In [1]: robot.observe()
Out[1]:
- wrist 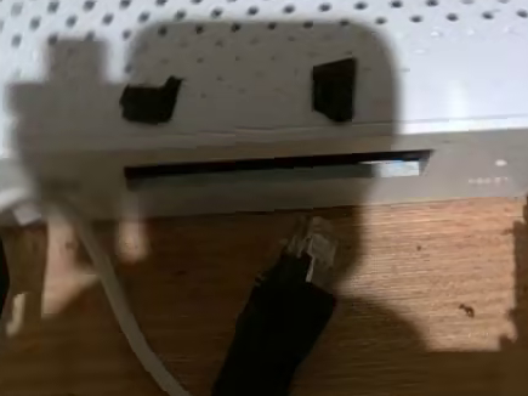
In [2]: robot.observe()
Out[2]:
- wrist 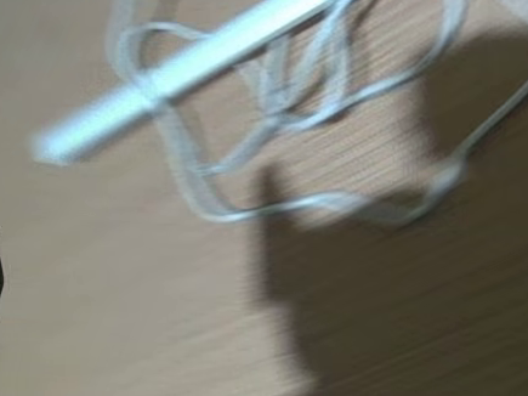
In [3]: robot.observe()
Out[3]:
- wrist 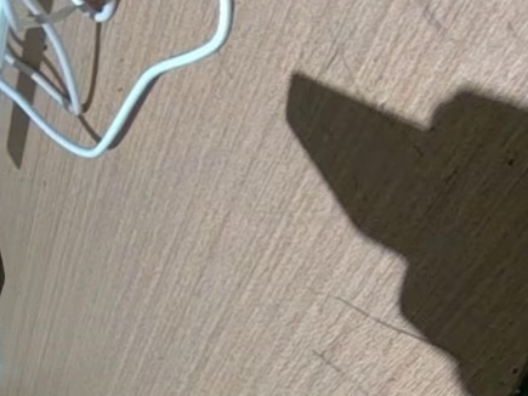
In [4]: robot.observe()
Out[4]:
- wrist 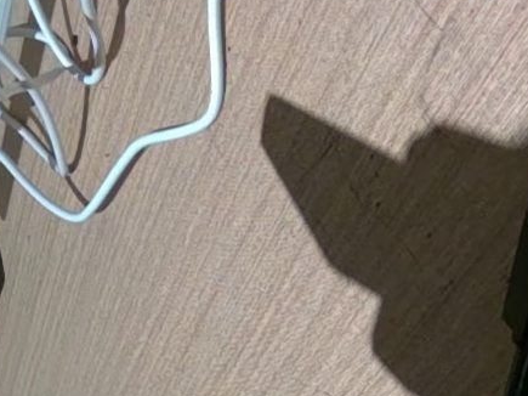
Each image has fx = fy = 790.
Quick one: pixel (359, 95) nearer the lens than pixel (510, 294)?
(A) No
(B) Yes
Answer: (A) No
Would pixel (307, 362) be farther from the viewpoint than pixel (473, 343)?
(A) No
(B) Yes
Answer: (B) Yes
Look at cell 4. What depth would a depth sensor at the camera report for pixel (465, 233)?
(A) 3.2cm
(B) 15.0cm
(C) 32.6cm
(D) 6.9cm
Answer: (B) 15.0cm
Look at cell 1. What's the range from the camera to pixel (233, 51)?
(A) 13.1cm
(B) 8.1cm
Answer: (A) 13.1cm
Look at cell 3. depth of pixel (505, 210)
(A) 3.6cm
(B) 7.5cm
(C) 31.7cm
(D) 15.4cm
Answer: (D) 15.4cm
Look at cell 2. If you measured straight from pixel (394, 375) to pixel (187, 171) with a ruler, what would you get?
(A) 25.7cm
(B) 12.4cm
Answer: (B) 12.4cm
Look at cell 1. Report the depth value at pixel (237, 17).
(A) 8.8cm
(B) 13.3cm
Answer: (B) 13.3cm
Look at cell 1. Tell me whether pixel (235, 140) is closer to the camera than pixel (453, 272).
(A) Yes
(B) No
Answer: (A) Yes
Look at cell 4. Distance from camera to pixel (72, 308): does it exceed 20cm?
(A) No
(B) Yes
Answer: (B) Yes
